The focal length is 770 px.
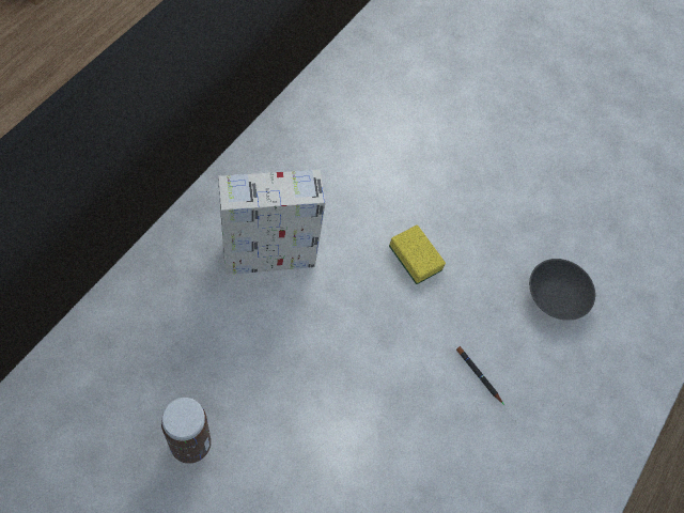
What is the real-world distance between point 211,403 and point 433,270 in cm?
43.7

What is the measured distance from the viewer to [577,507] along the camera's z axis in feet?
3.93

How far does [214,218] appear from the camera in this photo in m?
1.37

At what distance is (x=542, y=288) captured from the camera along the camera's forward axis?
1.36 meters

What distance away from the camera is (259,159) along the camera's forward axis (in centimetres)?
143.3

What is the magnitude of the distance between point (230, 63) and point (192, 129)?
14.1cm

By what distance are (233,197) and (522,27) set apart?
33.99 inches

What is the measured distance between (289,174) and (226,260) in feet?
0.66

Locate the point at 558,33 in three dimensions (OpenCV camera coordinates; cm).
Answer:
(47.0, -48.4, 166.3)

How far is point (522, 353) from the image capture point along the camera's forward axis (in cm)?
130.8

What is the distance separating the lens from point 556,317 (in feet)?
4.29

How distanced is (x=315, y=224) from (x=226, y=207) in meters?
0.15

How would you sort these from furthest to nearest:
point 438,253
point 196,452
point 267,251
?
point 438,253, point 267,251, point 196,452

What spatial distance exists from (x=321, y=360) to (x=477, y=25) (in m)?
0.84

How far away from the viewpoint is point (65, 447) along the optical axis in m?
1.16

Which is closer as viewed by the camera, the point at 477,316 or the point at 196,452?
the point at 196,452

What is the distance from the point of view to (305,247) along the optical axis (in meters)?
1.27

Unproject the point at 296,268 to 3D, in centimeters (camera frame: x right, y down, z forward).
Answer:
(-7.9, 2.1, 133.6)

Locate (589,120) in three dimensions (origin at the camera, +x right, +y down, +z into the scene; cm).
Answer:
(50.4, -27.8, 156.0)

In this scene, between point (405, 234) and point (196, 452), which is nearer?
point (196, 452)

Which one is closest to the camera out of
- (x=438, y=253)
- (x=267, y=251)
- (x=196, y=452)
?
(x=196, y=452)

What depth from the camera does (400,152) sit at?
1475mm
